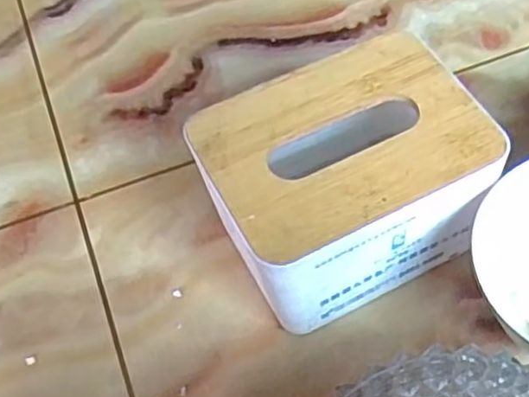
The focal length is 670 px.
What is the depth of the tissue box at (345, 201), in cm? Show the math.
Edge pixels: (234, 246), (493, 117)
Real size: about 17.9 cm
Size in pixels = sqrt((493 - 234)^2 + (246 - 117)^2) = 289 px
Distance from the camera = focal length * real size / size in pixels = 670 * 17.9 / 289 = 41.5 cm
